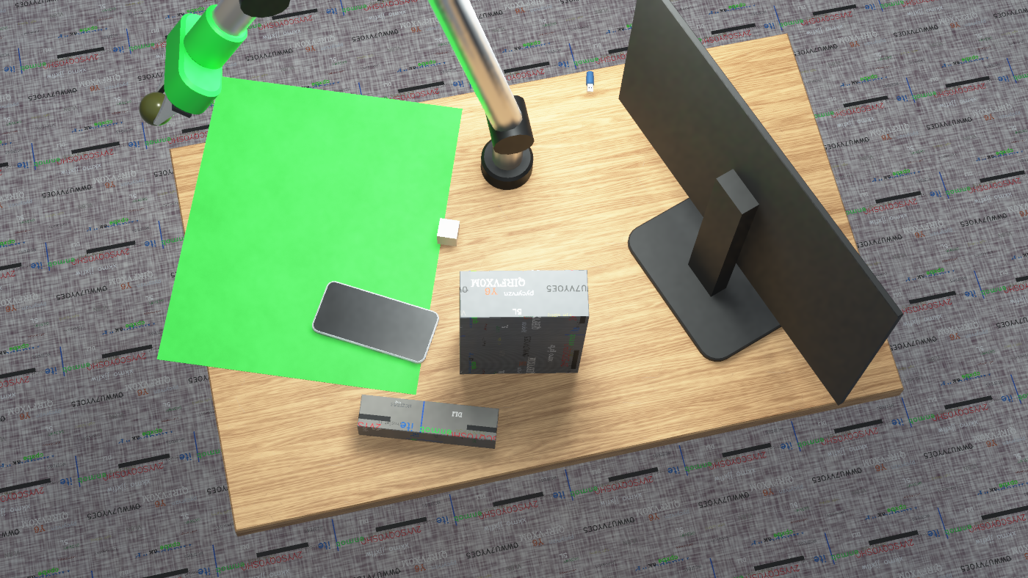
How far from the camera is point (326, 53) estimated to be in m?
3.438

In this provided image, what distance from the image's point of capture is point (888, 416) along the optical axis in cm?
319.0

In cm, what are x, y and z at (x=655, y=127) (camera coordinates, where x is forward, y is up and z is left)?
(223.1, 21.0, -18.5)

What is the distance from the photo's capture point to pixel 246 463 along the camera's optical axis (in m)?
2.193

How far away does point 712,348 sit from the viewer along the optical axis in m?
2.260

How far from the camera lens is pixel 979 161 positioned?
3395 mm

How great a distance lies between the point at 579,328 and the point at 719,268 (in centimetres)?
22.6

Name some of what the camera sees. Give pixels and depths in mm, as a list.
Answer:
- plug (589,81): 2401 mm
- block (448,232): 2292 mm

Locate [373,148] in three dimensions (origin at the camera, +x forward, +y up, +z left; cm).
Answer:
(236.4, 19.5, 19.5)

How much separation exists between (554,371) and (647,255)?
8.22 inches

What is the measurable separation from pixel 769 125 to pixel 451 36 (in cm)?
61.6

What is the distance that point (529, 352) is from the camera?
2172mm

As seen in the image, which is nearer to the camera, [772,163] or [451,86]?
[772,163]

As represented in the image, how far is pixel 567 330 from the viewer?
6.891 feet

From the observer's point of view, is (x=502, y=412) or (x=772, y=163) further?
(x=502, y=412)

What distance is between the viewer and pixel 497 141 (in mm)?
2214

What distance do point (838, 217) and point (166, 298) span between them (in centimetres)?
142.0

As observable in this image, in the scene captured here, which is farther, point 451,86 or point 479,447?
point 451,86
